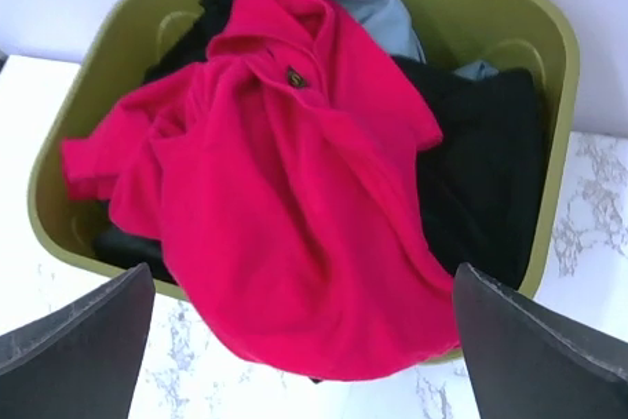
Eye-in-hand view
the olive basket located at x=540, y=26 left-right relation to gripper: Right
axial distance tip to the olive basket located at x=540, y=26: 9.9 in
